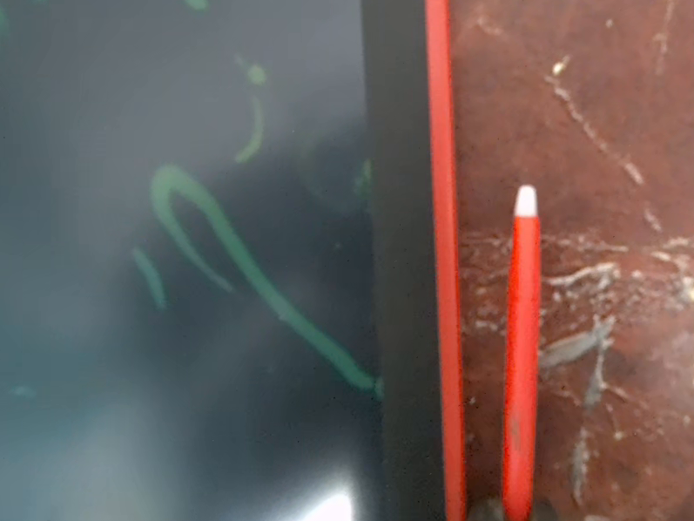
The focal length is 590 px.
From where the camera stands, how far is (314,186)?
0.294 ft

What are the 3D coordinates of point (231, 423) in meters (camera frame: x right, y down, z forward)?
(-0.016, 0.023, 0.102)

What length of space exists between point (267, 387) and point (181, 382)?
1.3 cm

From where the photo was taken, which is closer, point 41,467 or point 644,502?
point 644,502

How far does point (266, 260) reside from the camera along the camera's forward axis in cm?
9.4

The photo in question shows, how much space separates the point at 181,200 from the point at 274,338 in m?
0.023

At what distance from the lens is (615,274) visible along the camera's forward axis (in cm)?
8.3

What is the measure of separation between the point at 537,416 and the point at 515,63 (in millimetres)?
52

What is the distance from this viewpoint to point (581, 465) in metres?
0.091

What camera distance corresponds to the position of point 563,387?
0.089m

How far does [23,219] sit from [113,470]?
0.039 m

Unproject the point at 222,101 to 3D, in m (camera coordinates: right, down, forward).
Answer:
(-0.017, -0.022, 0.091)

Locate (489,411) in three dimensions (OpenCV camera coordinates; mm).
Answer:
(23, 22, 93)

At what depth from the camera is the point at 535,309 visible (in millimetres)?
83

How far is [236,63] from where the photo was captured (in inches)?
3.49

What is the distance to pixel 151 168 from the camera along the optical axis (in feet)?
0.315

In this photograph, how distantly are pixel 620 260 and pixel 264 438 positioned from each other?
61 mm

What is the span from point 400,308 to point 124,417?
4.7 centimetres

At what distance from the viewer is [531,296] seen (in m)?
0.083

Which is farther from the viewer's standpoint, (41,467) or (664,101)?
(41,467)

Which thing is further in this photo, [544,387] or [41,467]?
[41,467]
